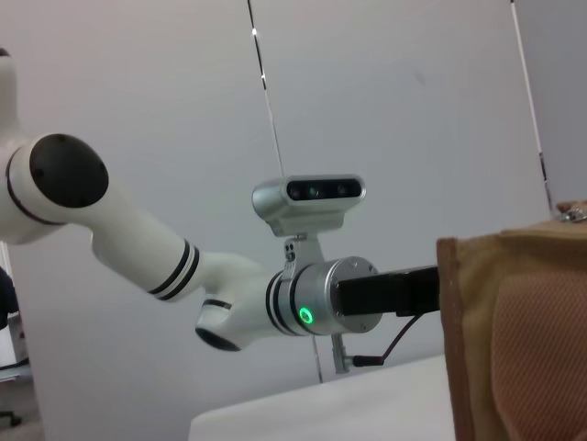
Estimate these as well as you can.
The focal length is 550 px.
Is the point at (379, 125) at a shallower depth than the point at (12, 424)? yes
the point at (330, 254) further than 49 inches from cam no
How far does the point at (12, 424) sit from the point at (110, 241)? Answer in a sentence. It's about 123.0 inches.
